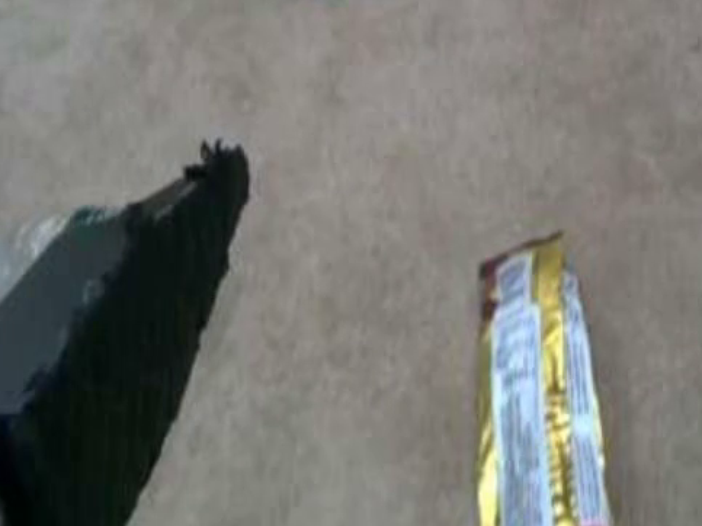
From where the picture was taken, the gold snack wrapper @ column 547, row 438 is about 37.4 cm away.
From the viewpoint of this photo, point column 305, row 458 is 43.2 cm away.
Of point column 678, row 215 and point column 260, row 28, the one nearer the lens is point column 678, row 215.
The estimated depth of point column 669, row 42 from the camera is 57.3 cm.
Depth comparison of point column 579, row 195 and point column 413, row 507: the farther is point column 579, row 195.
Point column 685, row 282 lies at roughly 44.1 cm from the camera.
